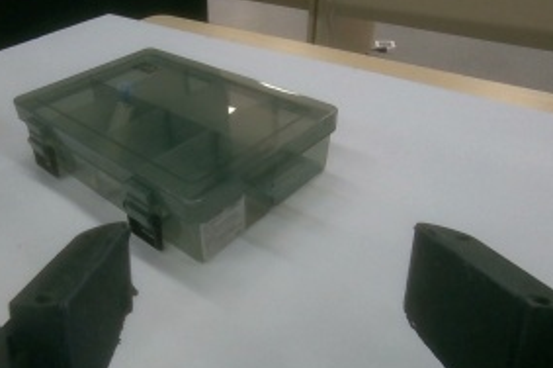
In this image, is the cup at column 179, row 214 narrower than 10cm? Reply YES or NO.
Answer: I can't tell, because I don't see any cup.
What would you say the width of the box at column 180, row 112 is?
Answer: roughly 21.5cm
